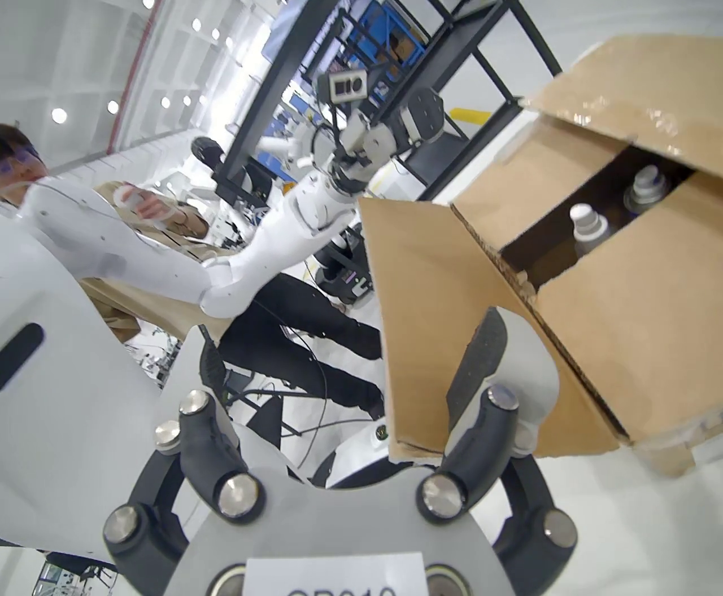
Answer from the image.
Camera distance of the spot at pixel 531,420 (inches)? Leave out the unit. 3.0
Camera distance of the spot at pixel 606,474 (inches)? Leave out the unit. 8.9
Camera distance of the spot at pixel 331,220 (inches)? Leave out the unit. 19.4
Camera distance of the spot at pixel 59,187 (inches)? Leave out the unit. 12.3
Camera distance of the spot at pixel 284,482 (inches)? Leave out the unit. 2.4
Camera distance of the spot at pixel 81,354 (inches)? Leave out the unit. 10.2
